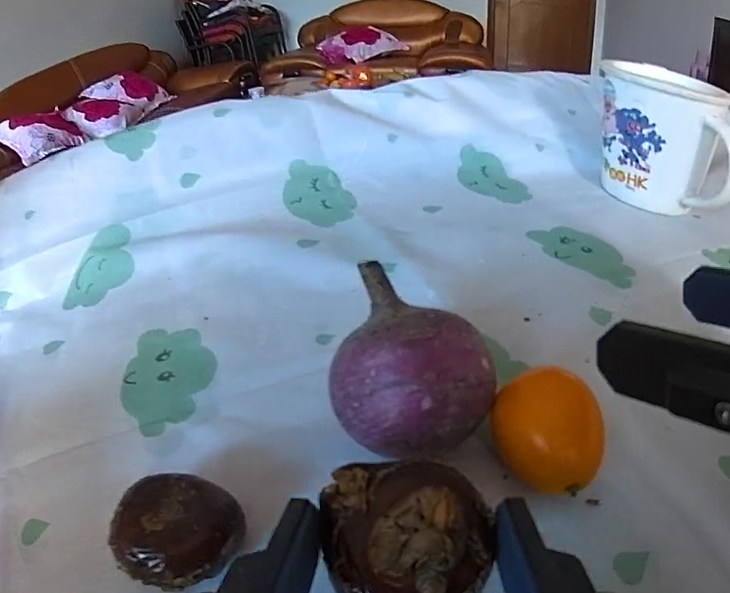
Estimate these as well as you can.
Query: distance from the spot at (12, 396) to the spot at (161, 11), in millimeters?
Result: Roughly 4268 millimeters
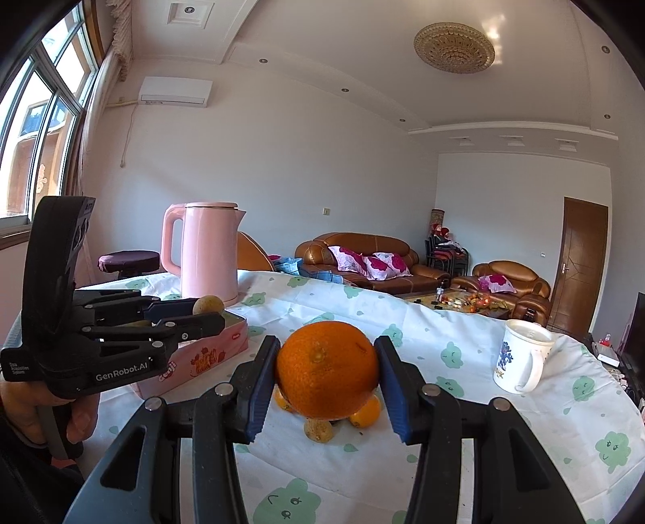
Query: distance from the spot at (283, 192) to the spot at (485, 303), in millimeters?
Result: Roughly 2399 millimeters
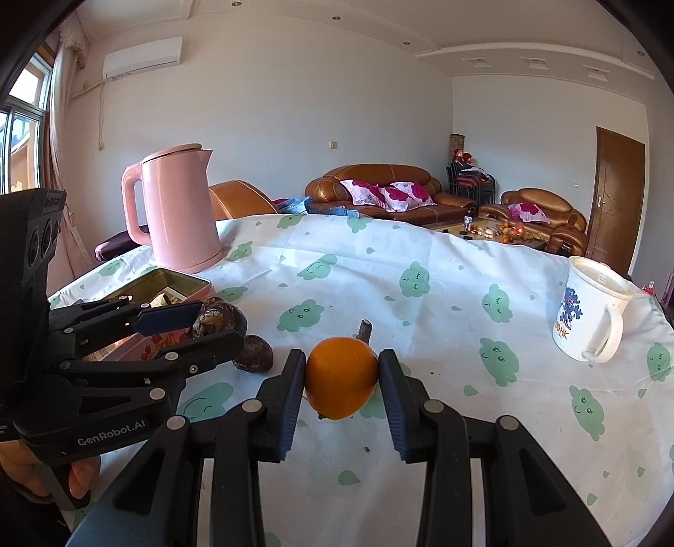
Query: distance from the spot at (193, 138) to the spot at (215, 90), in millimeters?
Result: Roughly 535 millimeters
